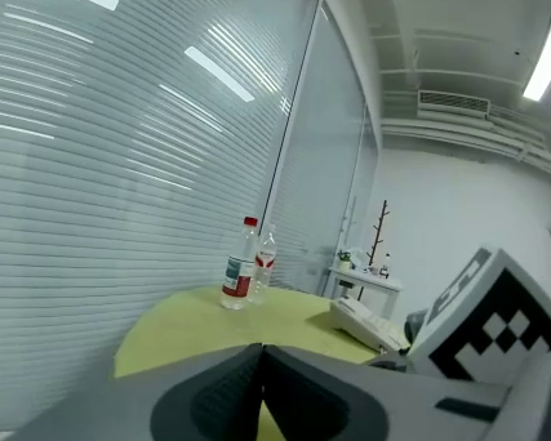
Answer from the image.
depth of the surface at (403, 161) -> I'd say 265.1 centimeters.
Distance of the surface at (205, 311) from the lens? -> 39.5 centimeters from the camera.
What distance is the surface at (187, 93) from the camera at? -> The depth is 44.5 centimeters.
